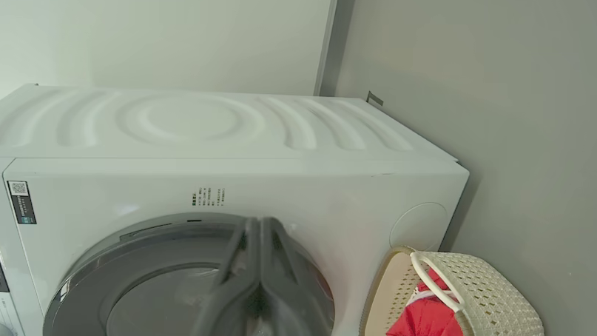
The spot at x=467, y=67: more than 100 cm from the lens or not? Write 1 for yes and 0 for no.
0
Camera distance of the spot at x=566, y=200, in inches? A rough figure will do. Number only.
15
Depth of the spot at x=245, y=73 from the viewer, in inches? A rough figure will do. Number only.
37
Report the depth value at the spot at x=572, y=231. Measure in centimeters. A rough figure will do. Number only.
38
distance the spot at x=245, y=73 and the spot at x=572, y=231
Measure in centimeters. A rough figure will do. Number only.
76
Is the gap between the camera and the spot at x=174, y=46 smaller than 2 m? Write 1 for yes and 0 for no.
1
